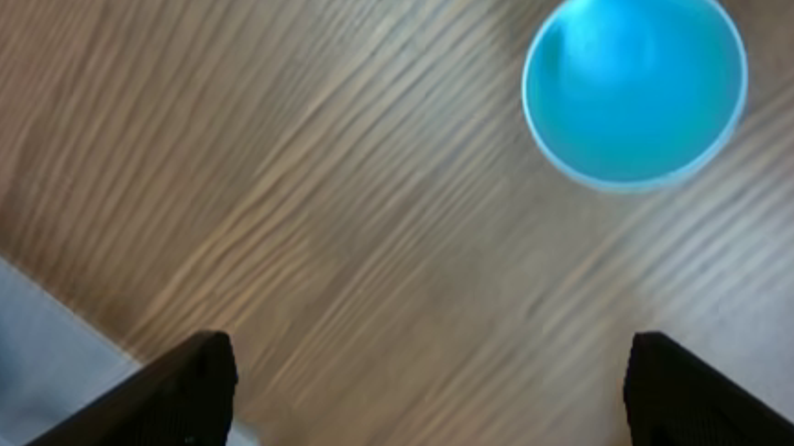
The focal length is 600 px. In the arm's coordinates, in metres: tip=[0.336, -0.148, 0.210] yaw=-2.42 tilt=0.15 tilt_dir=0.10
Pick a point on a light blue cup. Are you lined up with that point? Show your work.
Light blue cup: pixel (635, 68)
Where the gripper would land: (477, 74)
Error right in the image ~ 0.072 m
Error up in the image ~ 0.010 m
Image right, in the arm's axes = (cos(yaw), sin(yaw)) = (cos(-2.42), sin(-2.42)) = (-0.751, -0.661)
Image up, in the arm's axes = (-sin(yaw), cos(yaw)) = (0.661, -0.751)
Move = error right * image right + error up * image up = 0.072 * (-0.751, -0.661) + 0.010 * (0.661, -0.751) = (-0.047, -0.055) m
Goal = tip + move = (0.336, -0.148) + (-0.047, -0.055) = (0.289, -0.203) m
Length of the move = sqrt((-0.047)**2 + (-0.055)**2) = 0.072 m
Lined up (within 0.02 m)? 0.072 >= 0.02, so no
